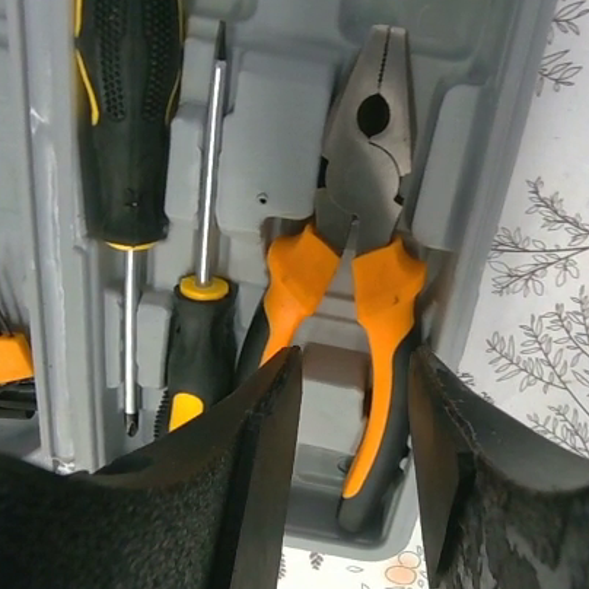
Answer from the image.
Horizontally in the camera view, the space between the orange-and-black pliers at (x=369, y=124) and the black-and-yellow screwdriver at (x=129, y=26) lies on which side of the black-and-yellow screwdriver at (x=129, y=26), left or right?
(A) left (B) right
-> (B) right
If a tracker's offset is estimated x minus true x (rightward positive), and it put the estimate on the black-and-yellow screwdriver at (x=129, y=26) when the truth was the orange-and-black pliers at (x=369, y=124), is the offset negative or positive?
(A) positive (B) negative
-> (B) negative
